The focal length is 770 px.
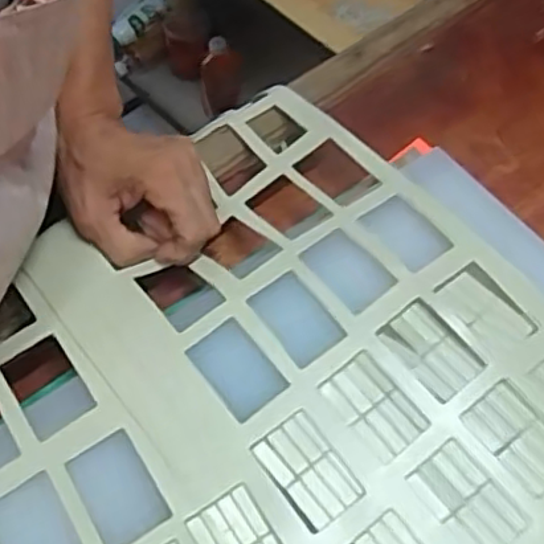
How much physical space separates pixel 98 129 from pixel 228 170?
0.348 ft

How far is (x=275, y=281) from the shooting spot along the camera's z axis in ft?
1.59

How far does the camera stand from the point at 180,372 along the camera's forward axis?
0.46m

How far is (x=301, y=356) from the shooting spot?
1.535ft

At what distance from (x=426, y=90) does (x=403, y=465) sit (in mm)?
335

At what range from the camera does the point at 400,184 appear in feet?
1.71

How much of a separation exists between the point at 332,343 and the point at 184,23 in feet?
3.78

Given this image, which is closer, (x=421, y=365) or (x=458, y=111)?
(x=421, y=365)

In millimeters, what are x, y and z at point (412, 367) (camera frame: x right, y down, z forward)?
(80, 53, 466)

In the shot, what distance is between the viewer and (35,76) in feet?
1.16

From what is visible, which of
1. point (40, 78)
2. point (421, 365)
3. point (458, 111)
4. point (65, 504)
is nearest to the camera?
point (40, 78)

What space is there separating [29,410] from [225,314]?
124 mm

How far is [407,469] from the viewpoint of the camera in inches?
17.24

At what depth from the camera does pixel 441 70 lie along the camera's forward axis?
64.9 centimetres

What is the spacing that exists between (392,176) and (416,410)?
158mm

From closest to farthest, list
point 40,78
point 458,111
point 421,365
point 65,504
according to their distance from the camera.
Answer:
point 40,78 < point 65,504 < point 421,365 < point 458,111

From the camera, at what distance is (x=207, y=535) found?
0.42m

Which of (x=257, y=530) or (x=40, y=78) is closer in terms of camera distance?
(x=40, y=78)

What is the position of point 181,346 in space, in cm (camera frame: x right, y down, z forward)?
(-5.4, 4.2, 46.6)

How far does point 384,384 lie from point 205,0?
45.02 inches

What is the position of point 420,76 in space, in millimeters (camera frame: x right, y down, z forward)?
(128, -169, 655)

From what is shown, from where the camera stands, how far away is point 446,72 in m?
0.65

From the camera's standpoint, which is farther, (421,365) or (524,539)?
(421,365)
